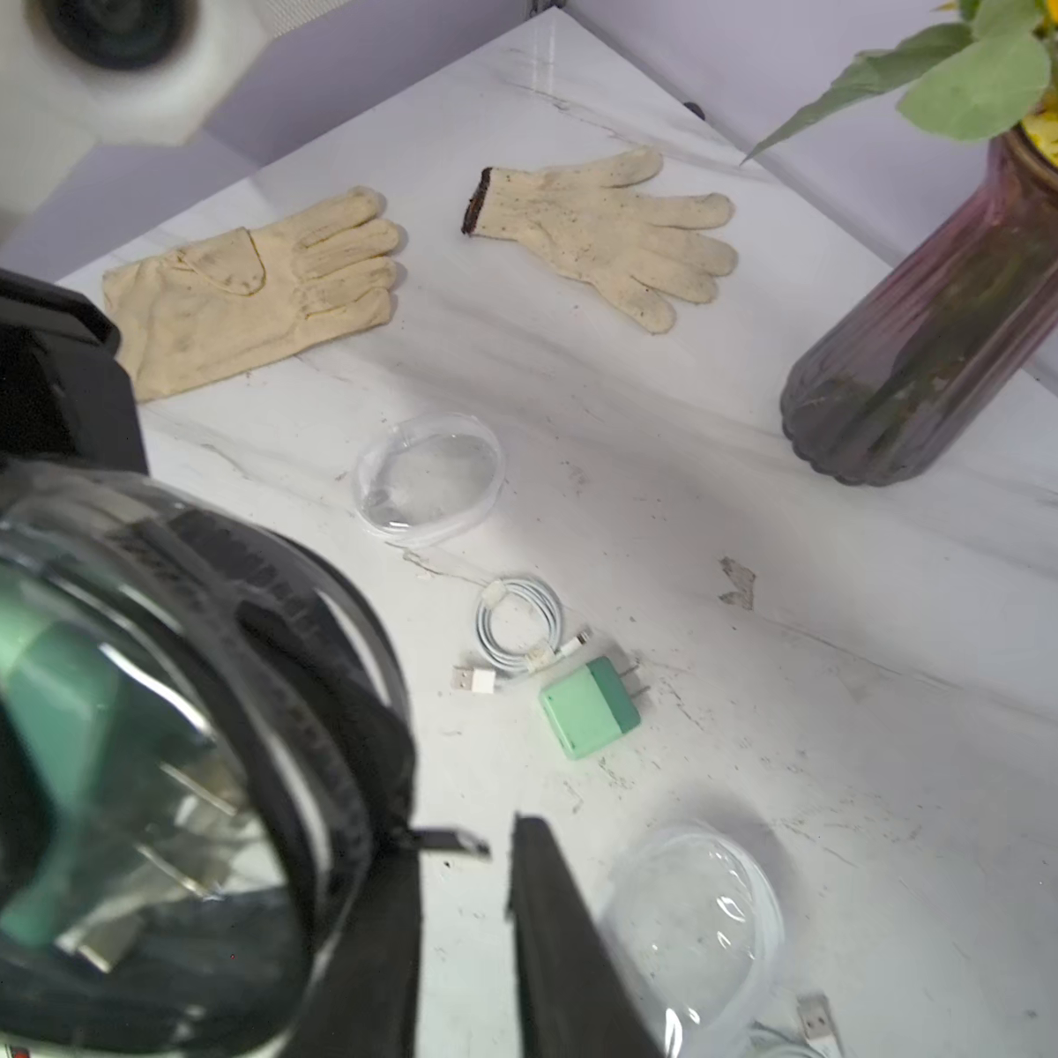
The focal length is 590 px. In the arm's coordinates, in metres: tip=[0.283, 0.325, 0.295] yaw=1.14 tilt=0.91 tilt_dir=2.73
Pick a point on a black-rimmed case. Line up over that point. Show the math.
Black-rimmed case: pixel (173, 778)
Where the gripper would land: (475, 834)
Offset right in the image ≈ -0.035 m
Offset up in the image ≈ 0.009 m
Image right, in the arm's axes = (cos(yaw), sin(yaw)) = (cos(1.14), sin(1.14)) = (0.418, 0.909)
Image up, in the arm's axes = (-sin(yaw), cos(yaw)) = (-0.909, 0.418)
Move = offset right × image right + offset up × image up = -0.035 × (0.418, 0.909) + 0.009 × (-0.909, 0.418) = (-0.023, -0.028) m
New position = tip + move = (0.283, 0.325) + (-0.023, -0.028) = (0.260, 0.297) m
Length of the move = √((-0.023)² + (-0.028)²) = 0.036 m
Lined up to begin with (within 0.02 m)? 0.036 ≥ 0.02, so no
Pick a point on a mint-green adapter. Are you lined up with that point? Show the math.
Mint-green adapter: pixel (55, 678)
Where the gripper would land: (475, 834)
Offset right in the image ≈ -0.049 m
Offset up in the image ≈ 0.019 m
Image right, in the arm's axes = (cos(yaw), sin(yaw)) = (cos(1.14), sin(1.14)) = (0.418, 0.909)
Image up, in the arm's axes = (-sin(yaw), cos(yaw)) = (-0.909, 0.418)
Move = offset right × image right + offset up × image up = -0.049 × (0.418, 0.909) + 0.019 × (-0.909, 0.418) = (-0.038, -0.037) m
New position = tip + move = (0.283, 0.325) + (-0.038, -0.037) = (0.245, 0.288) m
Length of the move = √((-0.038)² + (-0.037)²) = 0.053 m
Lined up (within 0.02 m)? 0.053 ≥ 0.02, so no
